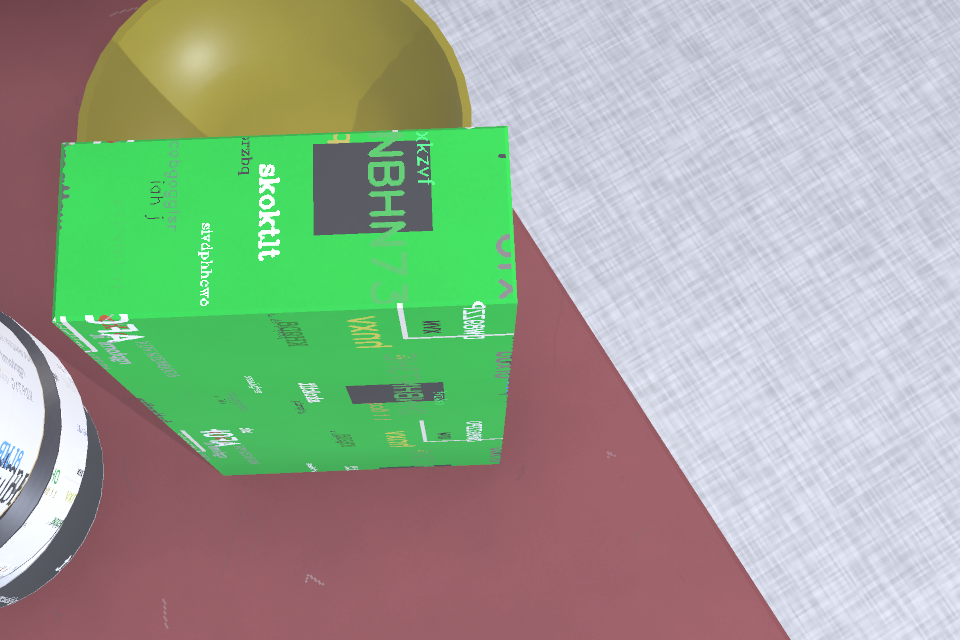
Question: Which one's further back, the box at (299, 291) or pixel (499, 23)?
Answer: Pixel (499, 23) lies farther out.

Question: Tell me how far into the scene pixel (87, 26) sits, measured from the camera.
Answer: Around 46.8 cm.

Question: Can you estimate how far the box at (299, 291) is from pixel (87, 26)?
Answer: 26.4 cm

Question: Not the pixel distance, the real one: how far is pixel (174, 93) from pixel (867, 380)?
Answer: That's roughly 109.8 cm.

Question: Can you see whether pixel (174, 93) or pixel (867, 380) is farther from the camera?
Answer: Pixel (867, 380) sits farther back.

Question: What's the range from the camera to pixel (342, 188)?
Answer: Maybe 25.7 cm.

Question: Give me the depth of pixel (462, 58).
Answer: Somewhere near 150.7 cm.

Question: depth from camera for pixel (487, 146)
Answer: Its depth is about 26.0 cm.

